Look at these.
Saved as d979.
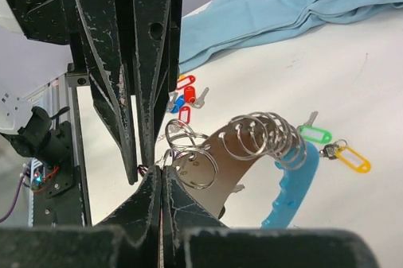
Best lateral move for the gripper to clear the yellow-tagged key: left.
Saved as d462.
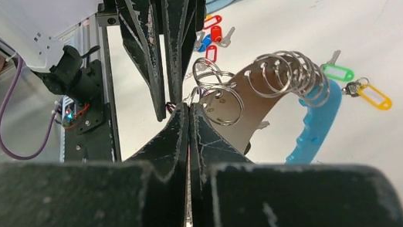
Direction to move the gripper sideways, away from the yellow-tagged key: left.
